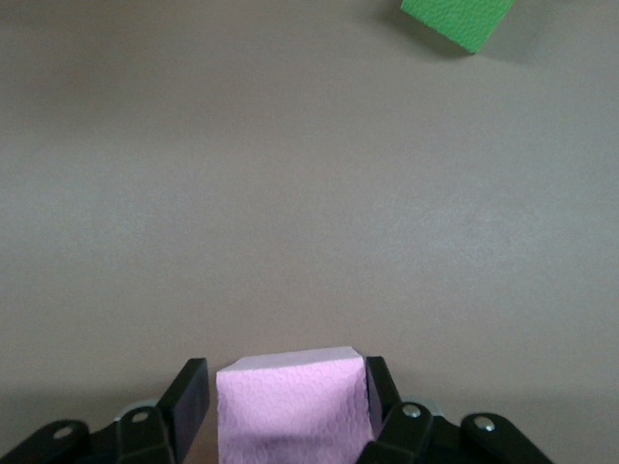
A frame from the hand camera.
**Shove the green block at (467, 21) toward the pink block at (291, 408): does it go left or right in this picture? Return JSON.**
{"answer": "left"}

**Were the two exactly the same model, which would appear tinier in this gripper's view, the green block at (467, 21) or the pink block at (291, 408)? Return JSON.**
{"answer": "the green block"}

**Panning a tight window horizontally from the green block at (467, 21) toward the pink block at (291, 408): is that a pan to the left or right? Return JSON.**
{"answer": "left"}

